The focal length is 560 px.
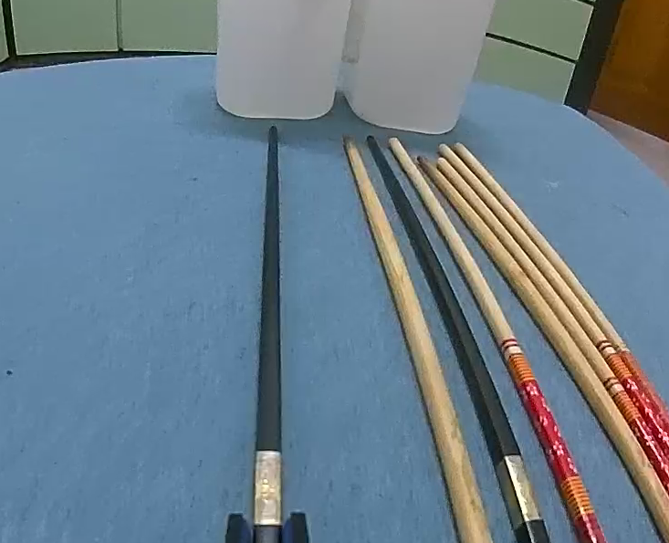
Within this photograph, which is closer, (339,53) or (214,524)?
(214,524)

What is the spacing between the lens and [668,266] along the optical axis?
10.55 inches

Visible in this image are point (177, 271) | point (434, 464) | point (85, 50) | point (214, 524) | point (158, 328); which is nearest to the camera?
point (214, 524)

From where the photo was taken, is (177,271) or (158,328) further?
(177,271)

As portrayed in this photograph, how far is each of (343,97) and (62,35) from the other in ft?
6.490

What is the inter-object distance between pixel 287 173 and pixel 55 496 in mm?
179

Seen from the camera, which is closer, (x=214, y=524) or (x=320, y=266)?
(x=214, y=524)

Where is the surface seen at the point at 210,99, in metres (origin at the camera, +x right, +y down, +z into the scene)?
(-0.071, -0.106, 0.323)

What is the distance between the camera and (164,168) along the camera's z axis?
0.251 m

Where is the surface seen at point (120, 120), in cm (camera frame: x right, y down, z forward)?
(-11.4, -8.8, 29.0)

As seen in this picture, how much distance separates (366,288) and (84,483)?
0.117 metres

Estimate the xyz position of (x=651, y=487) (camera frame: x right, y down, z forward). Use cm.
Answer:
(10.1, 6.0, 14.5)

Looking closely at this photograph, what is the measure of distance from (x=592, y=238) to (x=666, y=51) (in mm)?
2606

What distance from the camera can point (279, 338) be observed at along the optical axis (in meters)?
0.172

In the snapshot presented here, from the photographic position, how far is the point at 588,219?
0.929 feet

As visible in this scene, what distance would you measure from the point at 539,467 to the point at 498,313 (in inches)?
2.39

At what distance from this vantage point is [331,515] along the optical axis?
12.9 centimetres

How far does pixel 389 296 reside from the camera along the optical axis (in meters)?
0.200

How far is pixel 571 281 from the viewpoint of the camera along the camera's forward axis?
22.5 centimetres

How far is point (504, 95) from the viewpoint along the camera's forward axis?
43.5cm

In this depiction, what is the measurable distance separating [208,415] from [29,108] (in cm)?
26.0

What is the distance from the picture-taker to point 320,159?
27.6 cm

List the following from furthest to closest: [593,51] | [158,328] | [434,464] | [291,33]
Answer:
[593,51], [291,33], [158,328], [434,464]
